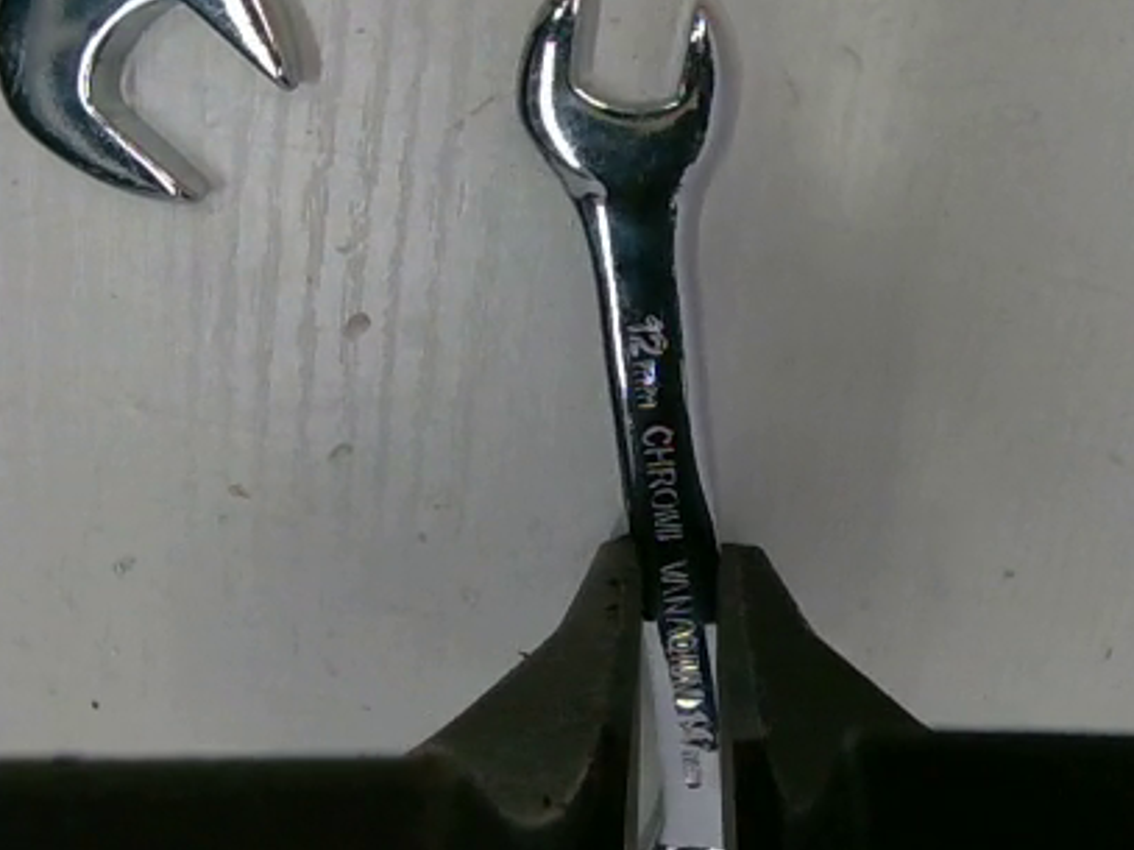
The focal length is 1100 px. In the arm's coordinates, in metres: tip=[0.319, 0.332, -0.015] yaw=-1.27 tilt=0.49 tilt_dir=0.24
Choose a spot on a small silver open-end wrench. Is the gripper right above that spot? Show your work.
Small silver open-end wrench: at (636, 305)
Spot straight below the gripper: (675, 561)
Offset right in the image: about -0.004 m
Offset up in the image: about 0.037 m
Image right, in the arm's axes = (cos(yaw), sin(yaw)) = (cos(-1.27), sin(-1.27)) = (0.296, -0.955)
Image up, in the arm's axes = (-sin(yaw), cos(yaw)) = (0.955, 0.296)
Move = offset right * image right + offset up * image up = -0.004 * (0.296, -0.955) + 0.037 * (0.955, 0.296) = (0.034, 0.015) m
Goal = tip + move = (0.319, 0.332) + (0.034, 0.015) = (0.353, 0.347) m
Length of the move = sqrt(0.034^2 + 0.015^2) = 0.037 m
Lined up (within 0.02 m)? 0.037 >= 0.02, so no
